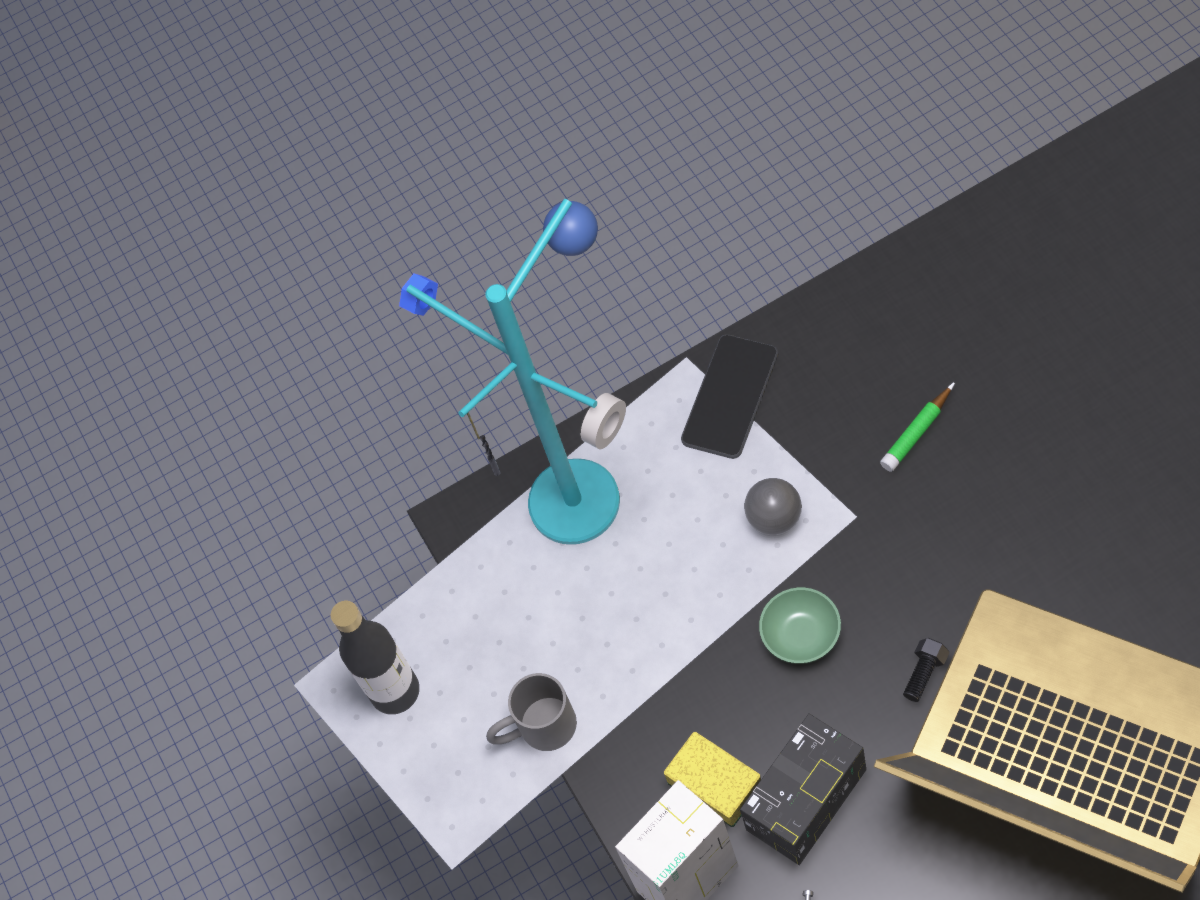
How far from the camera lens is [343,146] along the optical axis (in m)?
3.752

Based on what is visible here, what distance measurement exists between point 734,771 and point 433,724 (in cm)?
36.1

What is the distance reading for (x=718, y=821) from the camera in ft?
7.496

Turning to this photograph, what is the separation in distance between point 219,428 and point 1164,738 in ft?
5.545

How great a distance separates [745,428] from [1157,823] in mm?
663

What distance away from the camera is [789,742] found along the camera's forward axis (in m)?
2.410

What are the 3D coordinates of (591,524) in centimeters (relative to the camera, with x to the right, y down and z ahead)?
(-1.0, 8.8, 263.3)

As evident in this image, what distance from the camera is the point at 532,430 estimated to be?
3451 millimetres

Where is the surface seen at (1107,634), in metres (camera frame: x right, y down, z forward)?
(0.563, 0.205, 2.478)

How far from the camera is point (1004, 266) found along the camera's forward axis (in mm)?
2722

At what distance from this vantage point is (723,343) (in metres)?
2.723

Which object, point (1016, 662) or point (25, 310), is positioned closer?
point (1016, 662)

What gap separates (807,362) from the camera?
8.868 feet

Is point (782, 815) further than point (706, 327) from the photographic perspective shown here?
No

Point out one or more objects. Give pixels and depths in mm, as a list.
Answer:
- laptop [1068,738]: 2430 mm

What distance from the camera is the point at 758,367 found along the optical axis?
270.0 cm

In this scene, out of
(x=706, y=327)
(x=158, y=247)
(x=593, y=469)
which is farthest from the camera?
(x=158, y=247)

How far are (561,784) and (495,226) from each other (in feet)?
3.148
